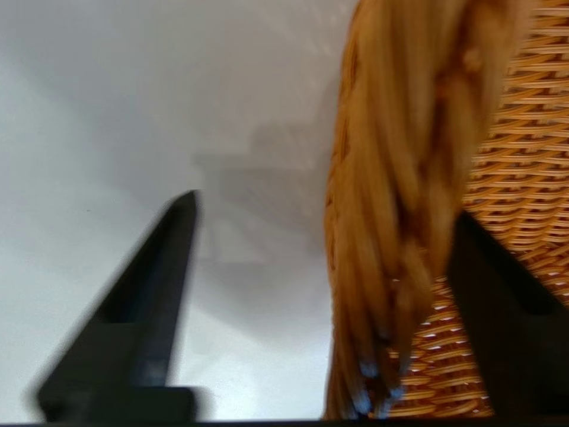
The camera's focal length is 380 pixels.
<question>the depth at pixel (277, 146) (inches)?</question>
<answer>Looks like 5.8 inches.</answer>
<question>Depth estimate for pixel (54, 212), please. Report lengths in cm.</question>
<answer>Looks like 13.6 centimeters.</answer>
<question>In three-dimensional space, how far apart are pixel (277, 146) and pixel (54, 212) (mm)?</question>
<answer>Best guess: 84 millimeters.</answer>
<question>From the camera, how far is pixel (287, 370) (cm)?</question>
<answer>I'd say 23.2 centimeters.</answer>
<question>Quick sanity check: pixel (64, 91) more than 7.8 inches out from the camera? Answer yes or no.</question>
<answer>no</answer>
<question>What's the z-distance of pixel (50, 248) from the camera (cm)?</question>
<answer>14.3 centimeters or so.</answer>
